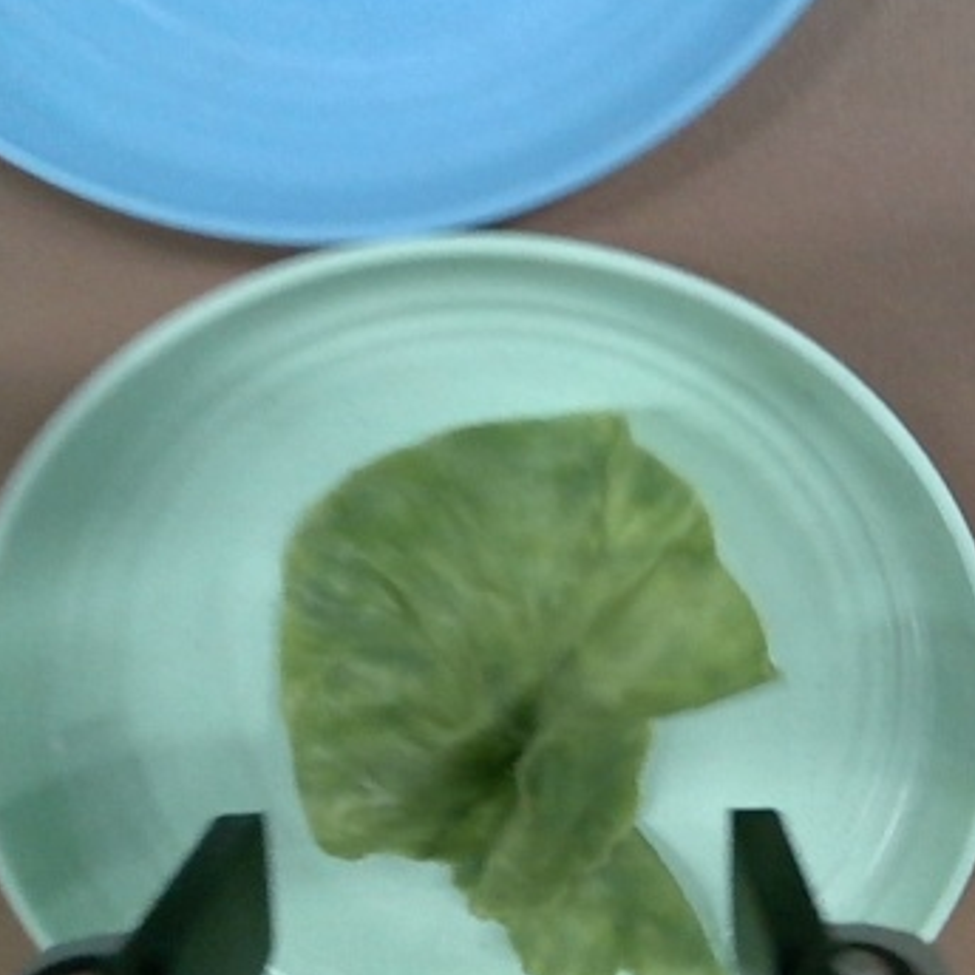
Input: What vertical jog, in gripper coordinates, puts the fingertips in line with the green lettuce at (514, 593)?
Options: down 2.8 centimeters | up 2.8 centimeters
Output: up 2.8 centimeters
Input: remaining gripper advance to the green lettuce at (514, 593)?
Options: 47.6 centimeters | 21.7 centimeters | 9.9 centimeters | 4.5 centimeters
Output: 4.5 centimeters
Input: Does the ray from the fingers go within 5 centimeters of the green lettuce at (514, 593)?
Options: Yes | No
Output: Yes
